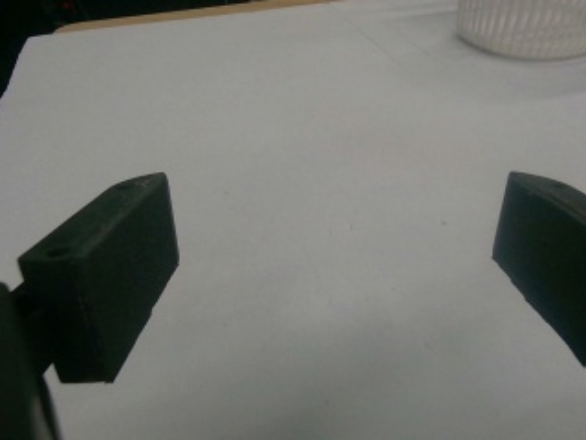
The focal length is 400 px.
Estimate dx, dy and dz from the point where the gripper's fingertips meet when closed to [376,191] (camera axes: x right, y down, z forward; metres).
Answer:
(0.029, -0.009, 0.085)

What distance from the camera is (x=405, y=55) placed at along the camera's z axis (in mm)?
306

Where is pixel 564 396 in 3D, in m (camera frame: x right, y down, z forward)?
(0.085, 0.056, 0.118)

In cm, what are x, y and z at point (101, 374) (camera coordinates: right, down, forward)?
(-3.4, 2.7, 7.2)

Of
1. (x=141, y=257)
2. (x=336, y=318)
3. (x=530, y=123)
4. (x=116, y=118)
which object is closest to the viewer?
(x=141, y=257)

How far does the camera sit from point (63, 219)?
0.189m

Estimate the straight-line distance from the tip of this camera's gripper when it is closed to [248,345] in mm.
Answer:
62

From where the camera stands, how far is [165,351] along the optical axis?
137 millimetres

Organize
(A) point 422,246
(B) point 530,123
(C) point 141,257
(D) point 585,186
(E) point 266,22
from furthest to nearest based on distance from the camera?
(E) point 266,22 > (B) point 530,123 > (D) point 585,186 > (A) point 422,246 > (C) point 141,257

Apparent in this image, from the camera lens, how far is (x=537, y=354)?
0.422ft

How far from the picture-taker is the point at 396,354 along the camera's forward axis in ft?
0.432

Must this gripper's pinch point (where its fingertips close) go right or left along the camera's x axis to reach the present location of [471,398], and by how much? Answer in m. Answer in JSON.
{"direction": "right", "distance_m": 0.044}

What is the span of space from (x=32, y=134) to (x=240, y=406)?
0.707ft

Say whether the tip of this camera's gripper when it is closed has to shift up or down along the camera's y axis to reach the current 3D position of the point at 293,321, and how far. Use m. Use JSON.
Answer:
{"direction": "down", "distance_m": 0.041}

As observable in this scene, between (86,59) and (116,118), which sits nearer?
(116,118)

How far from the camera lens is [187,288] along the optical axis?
15.6 cm

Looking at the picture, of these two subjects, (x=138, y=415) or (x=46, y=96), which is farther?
(x=46, y=96)

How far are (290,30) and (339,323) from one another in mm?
296

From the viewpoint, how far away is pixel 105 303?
0.235 feet

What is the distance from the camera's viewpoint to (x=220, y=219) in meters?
0.183

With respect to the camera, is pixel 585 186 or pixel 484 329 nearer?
pixel 484 329

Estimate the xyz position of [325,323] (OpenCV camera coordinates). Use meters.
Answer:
(0.012, 0.037, 0.142)

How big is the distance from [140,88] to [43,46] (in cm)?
13.6

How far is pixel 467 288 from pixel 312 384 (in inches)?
2.77

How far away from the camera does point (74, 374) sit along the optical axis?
0.237 ft

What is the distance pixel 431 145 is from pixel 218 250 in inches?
5.15
